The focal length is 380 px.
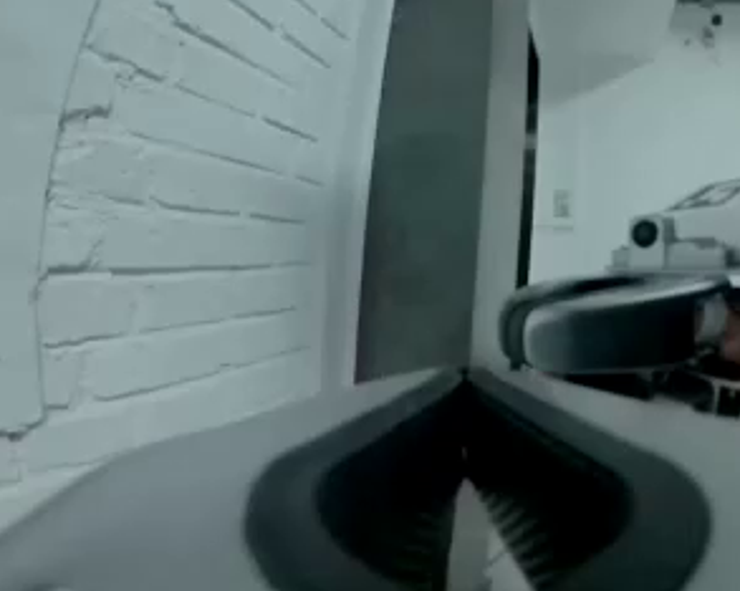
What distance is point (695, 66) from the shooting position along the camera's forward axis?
1793mm

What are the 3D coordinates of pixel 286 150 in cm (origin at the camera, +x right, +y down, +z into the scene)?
(-11.7, -19.0, 48.7)

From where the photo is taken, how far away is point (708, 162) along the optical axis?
189.1 centimetres

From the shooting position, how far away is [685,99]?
6.160ft

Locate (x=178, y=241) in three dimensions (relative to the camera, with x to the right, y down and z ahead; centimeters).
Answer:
(-20.4, -5.0, 39.3)

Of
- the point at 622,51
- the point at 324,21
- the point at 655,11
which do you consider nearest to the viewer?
the point at 324,21

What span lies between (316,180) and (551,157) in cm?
236.7

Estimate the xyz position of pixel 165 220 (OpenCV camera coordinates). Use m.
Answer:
(-0.210, -0.067, 0.372)

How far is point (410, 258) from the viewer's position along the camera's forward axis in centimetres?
57.4

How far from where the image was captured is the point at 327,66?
0.504 meters

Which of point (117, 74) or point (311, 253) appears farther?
point (311, 253)

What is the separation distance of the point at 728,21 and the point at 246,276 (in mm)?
3609

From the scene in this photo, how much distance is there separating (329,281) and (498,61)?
463mm

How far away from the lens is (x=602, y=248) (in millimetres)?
2282

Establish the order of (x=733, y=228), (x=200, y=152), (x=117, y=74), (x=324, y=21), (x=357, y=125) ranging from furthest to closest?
(x=357, y=125), (x=324, y=21), (x=200, y=152), (x=117, y=74), (x=733, y=228)

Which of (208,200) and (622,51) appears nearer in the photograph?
(208,200)

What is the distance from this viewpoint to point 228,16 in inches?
13.68

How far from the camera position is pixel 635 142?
2.076 metres

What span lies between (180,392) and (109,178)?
24.8 cm

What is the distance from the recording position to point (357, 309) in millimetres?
628

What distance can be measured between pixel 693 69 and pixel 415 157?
9.518 ft

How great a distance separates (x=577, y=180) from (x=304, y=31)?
242.7cm
